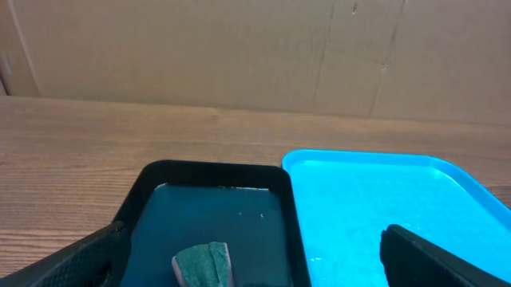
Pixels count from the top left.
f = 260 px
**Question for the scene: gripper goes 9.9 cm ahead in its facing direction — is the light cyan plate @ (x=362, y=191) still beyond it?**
Yes.

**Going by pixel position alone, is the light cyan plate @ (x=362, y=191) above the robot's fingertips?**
Yes.

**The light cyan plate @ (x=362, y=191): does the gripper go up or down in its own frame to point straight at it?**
Down.

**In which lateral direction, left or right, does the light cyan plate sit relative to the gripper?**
Right.

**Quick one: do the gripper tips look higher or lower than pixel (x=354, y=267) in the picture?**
Higher.

